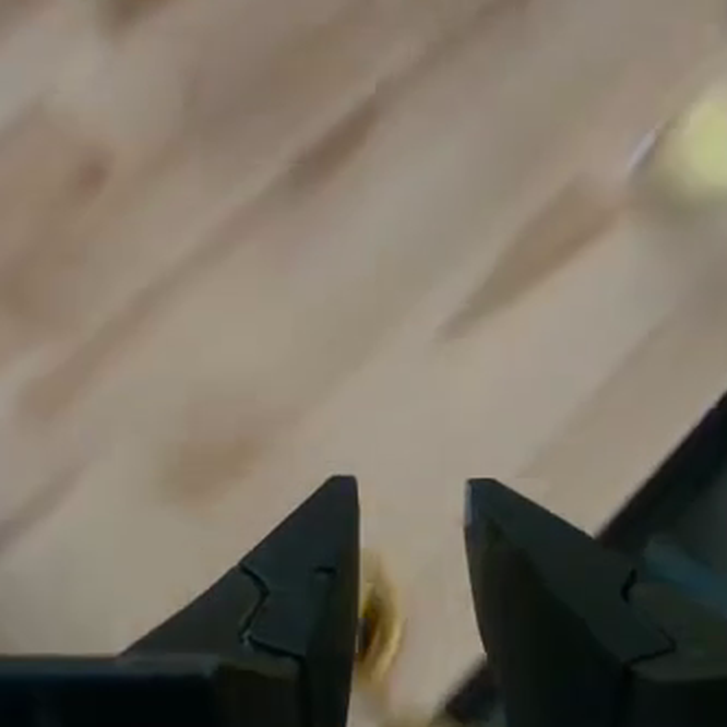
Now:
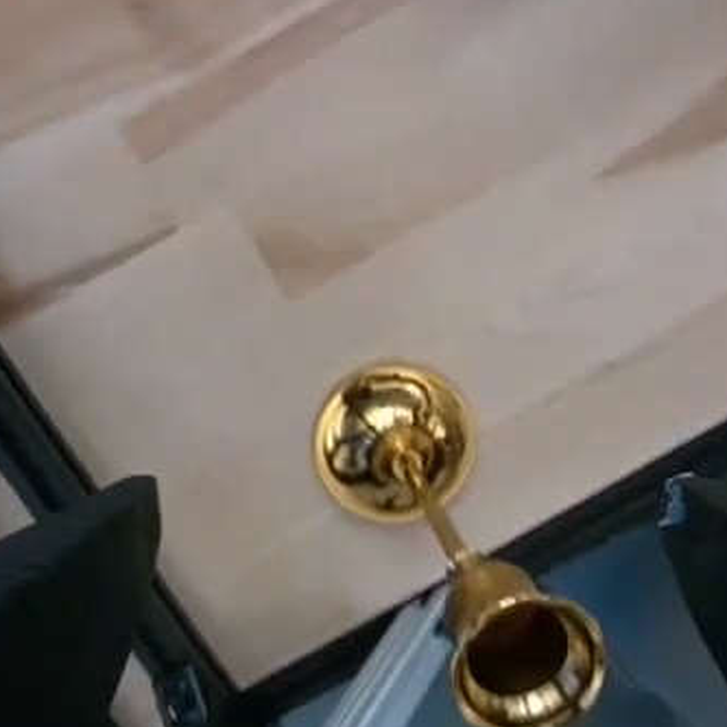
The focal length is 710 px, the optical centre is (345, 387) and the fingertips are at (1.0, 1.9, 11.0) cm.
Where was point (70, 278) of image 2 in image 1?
out of view
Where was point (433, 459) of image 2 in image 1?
[362, 640]
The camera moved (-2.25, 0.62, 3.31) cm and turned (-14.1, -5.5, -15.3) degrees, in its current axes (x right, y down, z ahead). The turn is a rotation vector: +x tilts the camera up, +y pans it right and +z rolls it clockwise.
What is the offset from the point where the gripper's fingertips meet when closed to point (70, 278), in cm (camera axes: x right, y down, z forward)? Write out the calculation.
Same point in image 1: out of view, so can't triangulate
Estimated depth ≈ 27.2 cm
Right of the camera = (x - centre x) · depth / focal length = (70 - 345) · 27.2 / 710 = -10.5 cm
Down from the camera = (y - centre y) · depth / focal length = (278 - 387) · 27.2 / 710 = -4.2 cm
From the fingertips = (right, down, depth) - fingertips = (-10.5, -4.2, 27.2) - (1.0, 1.9, 11.0) = (-11.5, -6.1, 16.2) cm
Is that point where the fingertips would close? no
